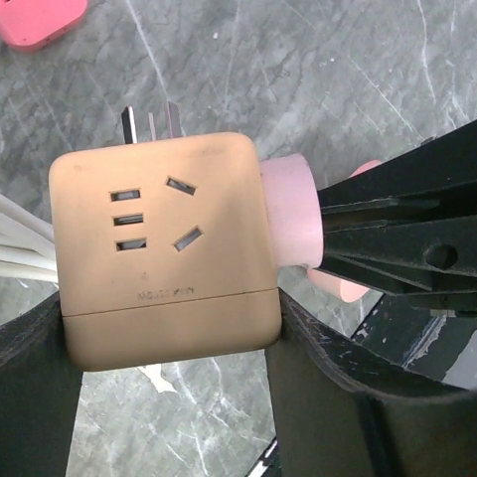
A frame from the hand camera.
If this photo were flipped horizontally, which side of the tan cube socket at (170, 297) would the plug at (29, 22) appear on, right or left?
right
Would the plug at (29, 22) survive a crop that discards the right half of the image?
yes
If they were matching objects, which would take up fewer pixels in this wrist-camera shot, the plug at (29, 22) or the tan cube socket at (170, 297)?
the plug
